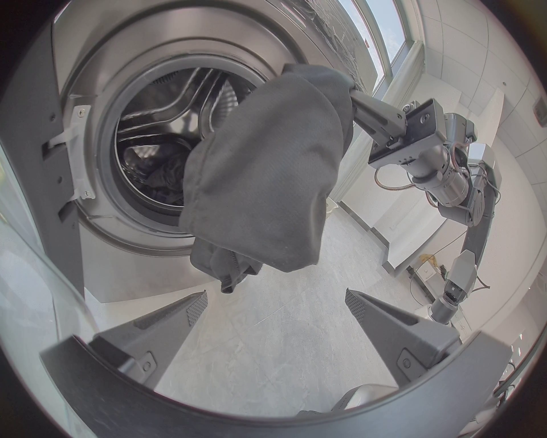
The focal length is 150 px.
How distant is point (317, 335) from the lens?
0.536 meters

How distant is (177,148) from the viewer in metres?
0.391

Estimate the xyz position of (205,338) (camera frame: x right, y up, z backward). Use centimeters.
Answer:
(-21.5, -38.3, -36.5)

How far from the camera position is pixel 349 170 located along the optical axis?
1.721 meters

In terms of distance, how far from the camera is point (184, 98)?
0.295 meters

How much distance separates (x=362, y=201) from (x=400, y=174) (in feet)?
2.425

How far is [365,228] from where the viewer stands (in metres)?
2.186

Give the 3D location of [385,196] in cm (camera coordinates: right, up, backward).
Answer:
(171.6, 33.9, -192.0)

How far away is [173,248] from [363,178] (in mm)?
2553

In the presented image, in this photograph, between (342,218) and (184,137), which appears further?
(342,218)

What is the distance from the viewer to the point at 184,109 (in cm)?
31.5

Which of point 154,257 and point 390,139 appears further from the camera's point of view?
point 154,257

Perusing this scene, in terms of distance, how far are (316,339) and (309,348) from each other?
5.9 cm

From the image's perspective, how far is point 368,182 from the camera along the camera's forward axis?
2.056 m

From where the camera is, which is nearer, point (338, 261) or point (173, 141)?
point (173, 141)

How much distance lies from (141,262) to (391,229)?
2728 mm

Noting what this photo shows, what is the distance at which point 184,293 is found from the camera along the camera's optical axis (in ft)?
1.440
